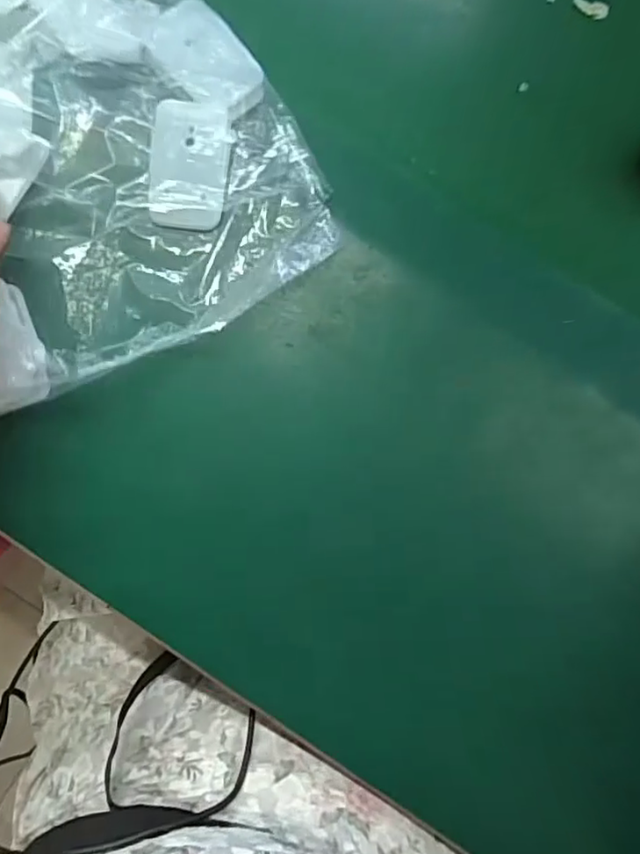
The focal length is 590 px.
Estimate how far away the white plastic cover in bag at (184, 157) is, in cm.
33.2
